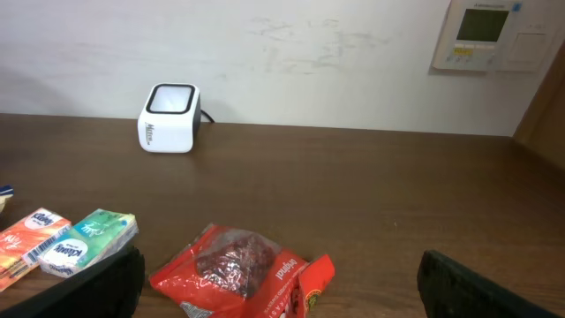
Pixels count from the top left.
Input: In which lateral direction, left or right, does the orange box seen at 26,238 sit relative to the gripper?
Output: left
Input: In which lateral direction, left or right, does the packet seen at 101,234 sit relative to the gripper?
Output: left
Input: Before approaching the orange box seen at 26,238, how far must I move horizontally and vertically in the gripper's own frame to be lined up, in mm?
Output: 249 millimetres to the left, 116 millimetres down
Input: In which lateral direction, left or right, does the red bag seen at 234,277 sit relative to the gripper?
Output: left
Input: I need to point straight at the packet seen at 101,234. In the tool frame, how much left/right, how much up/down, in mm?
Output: 182 millimetres to the left, 119 millimetres down
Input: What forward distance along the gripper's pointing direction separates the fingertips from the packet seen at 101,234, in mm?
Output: 156 millimetres
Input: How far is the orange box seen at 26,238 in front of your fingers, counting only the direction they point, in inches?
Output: 5.8 inches
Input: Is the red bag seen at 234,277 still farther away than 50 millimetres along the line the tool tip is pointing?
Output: yes
